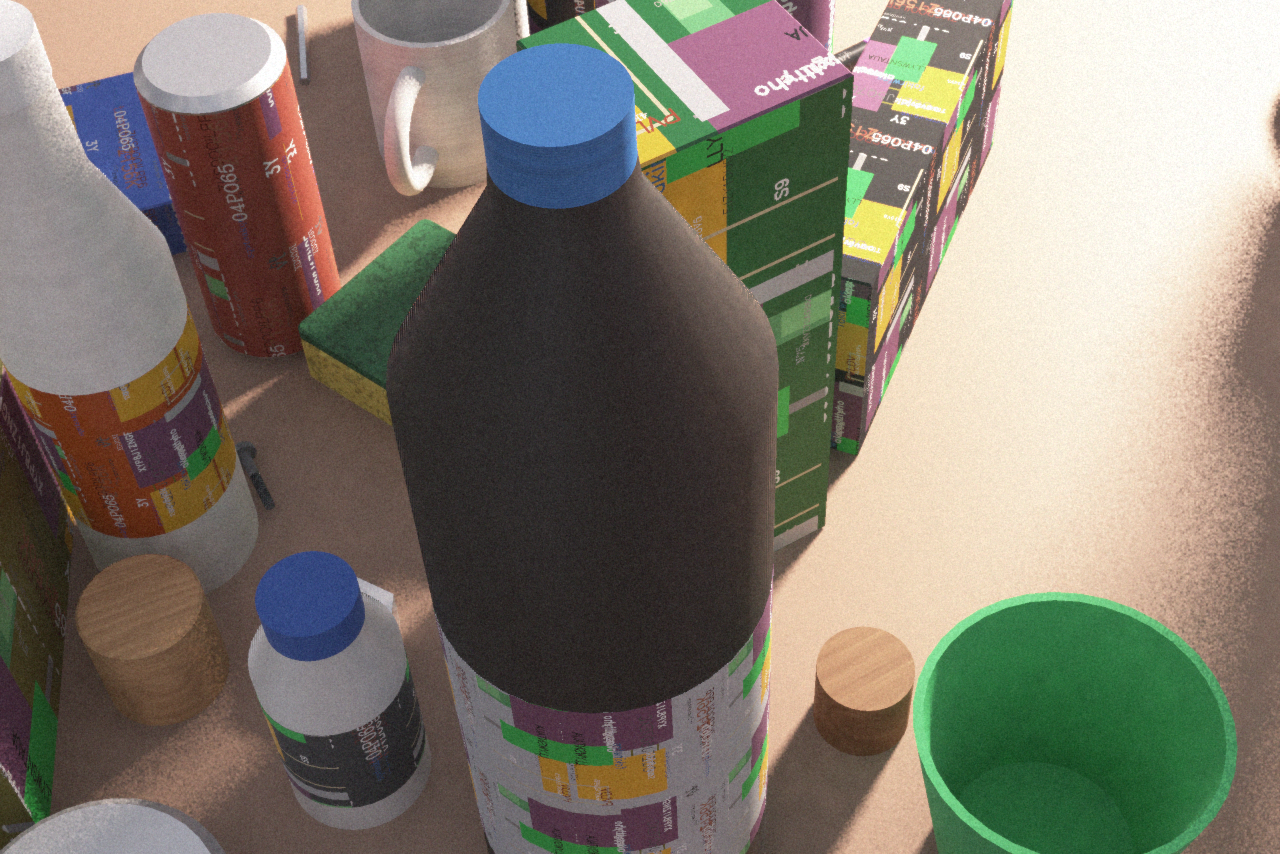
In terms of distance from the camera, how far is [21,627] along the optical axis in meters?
0.603

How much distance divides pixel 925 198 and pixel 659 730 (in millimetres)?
282

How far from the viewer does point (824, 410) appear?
618mm

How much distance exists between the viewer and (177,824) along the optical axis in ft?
1.861

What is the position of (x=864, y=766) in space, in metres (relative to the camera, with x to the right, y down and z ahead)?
(0.074, 0.111, 0.610)

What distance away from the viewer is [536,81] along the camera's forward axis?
35.8 centimetres

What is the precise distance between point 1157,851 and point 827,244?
0.645 ft

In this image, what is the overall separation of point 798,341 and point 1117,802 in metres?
0.179

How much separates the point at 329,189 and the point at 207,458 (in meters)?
0.205

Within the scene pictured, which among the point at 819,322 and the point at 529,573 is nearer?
the point at 529,573

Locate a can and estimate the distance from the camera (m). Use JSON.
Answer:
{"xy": [239, 177], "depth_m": 0.656}

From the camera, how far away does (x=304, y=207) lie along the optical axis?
0.686 m

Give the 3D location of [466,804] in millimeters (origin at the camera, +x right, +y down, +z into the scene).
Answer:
(-57, 123, 607)

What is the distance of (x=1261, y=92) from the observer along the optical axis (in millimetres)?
811

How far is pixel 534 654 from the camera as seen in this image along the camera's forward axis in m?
0.432

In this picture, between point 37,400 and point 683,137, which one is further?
point 37,400

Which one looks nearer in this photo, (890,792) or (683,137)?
(683,137)

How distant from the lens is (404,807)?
60.4cm
